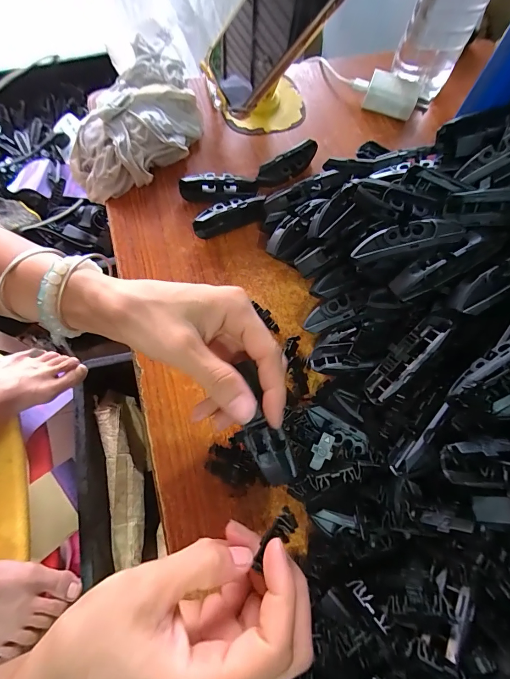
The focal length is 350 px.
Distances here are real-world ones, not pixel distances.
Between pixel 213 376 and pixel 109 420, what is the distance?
44.5cm

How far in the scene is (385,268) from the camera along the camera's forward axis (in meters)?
0.244

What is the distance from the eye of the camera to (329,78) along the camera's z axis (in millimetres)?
399

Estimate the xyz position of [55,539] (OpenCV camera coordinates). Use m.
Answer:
(-0.280, 0.281, 0.487)

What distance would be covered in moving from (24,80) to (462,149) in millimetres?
1004

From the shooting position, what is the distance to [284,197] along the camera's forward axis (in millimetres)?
302

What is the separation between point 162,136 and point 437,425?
331 mm

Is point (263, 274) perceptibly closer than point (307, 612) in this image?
No

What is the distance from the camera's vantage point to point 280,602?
0.500 feet

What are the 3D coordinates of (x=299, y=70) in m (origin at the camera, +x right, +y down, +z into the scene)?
(0.052, -0.314, 0.405)

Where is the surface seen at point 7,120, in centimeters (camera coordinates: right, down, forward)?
(-58.3, -51.5, 81.5)

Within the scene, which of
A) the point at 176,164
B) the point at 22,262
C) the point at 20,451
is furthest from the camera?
the point at 20,451

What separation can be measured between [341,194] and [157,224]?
16.6cm

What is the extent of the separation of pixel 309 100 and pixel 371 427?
362 millimetres

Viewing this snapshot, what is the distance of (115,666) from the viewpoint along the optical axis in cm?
13.8

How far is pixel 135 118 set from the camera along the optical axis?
31.9 centimetres

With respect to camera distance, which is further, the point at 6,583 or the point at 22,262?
the point at 6,583

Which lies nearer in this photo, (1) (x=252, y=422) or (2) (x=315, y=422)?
(1) (x=252, y=422)

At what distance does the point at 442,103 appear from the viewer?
39.9 cm

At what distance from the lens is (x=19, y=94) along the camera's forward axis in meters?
0.822

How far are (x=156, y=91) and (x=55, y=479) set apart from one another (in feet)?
1.723

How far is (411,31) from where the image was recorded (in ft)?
1.155

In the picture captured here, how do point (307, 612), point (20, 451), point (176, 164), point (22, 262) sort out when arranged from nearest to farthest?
point (307, 612)
point (22, 262)
point (176, 164)
point (20, 451)
